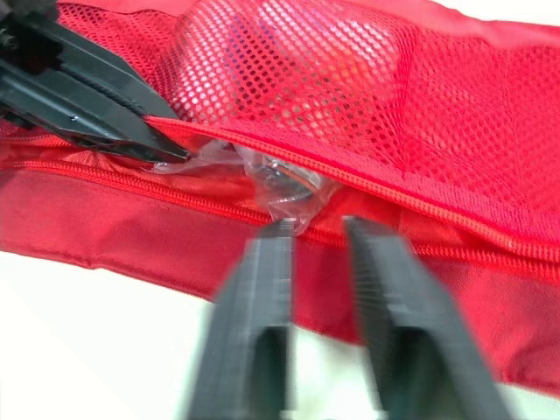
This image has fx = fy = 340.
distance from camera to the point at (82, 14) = 15.8 centimeters
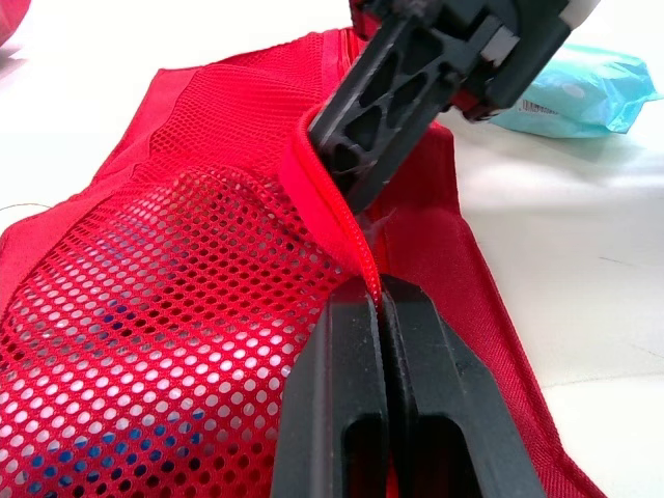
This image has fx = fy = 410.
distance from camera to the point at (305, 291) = 11.0 centimeters
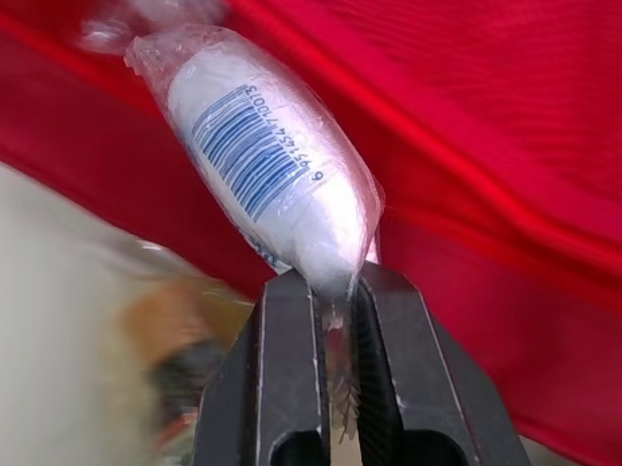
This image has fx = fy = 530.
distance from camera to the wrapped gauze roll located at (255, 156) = 9.8 centimeters
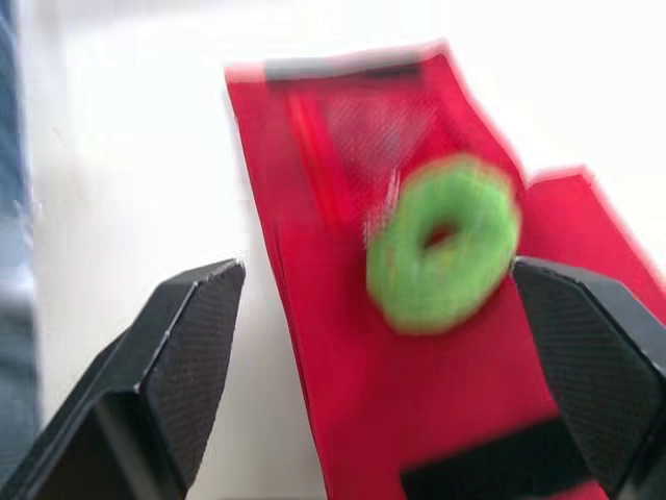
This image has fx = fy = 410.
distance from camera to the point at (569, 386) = 7.8 centimeters
